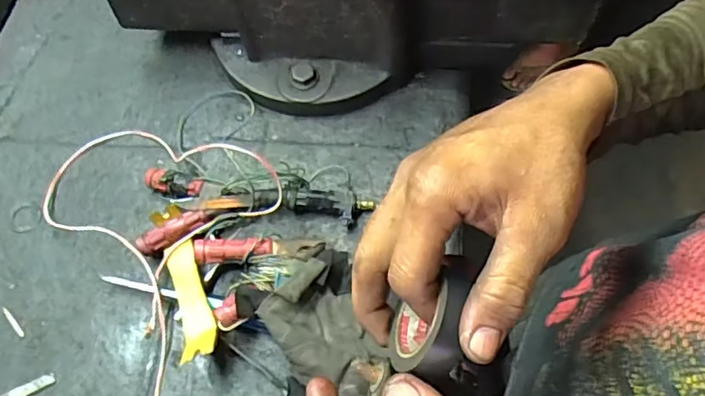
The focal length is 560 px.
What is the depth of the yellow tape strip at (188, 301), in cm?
51.6
